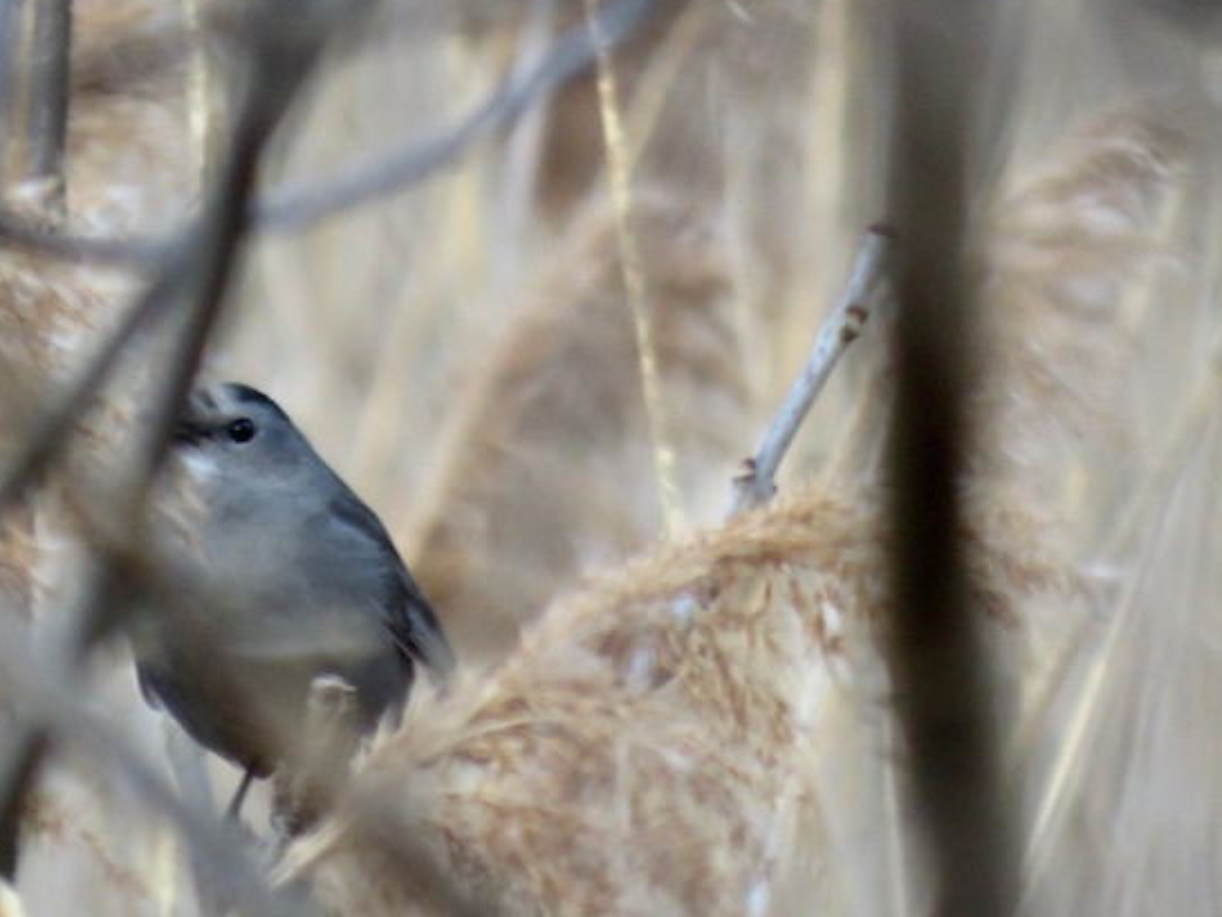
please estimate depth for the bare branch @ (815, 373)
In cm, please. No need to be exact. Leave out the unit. 116
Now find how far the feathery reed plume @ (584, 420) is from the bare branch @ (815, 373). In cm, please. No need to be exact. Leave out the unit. 51
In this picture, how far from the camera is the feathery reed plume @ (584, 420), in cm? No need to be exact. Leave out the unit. 167
